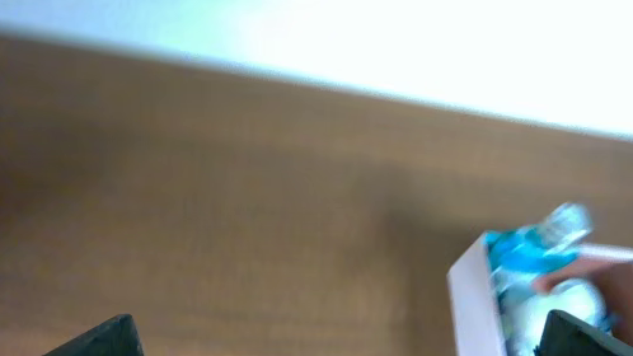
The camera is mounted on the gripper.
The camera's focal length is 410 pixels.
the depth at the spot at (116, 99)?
Looks like 59.2 cm.
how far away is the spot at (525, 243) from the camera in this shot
Somewhere near 36.7 cm.
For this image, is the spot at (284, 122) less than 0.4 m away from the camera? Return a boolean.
False
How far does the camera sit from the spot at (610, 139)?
Somewhere near 67.8 cm.
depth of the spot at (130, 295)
The spot at (130, 295) sits about 43.2 cm away.
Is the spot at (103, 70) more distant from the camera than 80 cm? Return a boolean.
False
